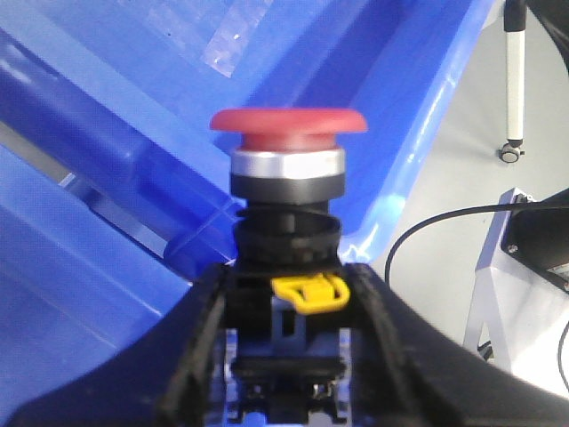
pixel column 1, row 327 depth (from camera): 258 mm.
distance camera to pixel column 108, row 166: 213 mm.
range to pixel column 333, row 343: 107 mm.
